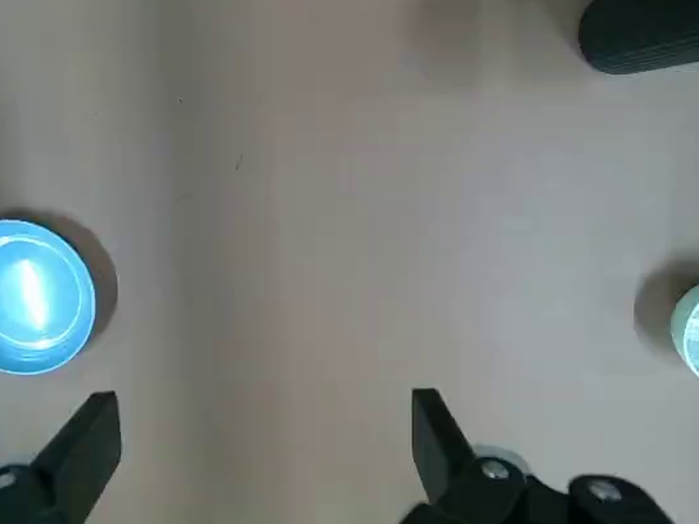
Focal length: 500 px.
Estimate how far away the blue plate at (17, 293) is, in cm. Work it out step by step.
Real span ~ 19.9 cm
Opposite edges: (16, 221), (16, 373)
Apparent span = 373 - 221 = 152 px
Depth = focal length * real span / apparent span = 500 * 19.9 / 152 = 65.5 cm
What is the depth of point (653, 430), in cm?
63.4
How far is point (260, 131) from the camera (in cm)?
58.6
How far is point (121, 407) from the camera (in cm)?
65.5
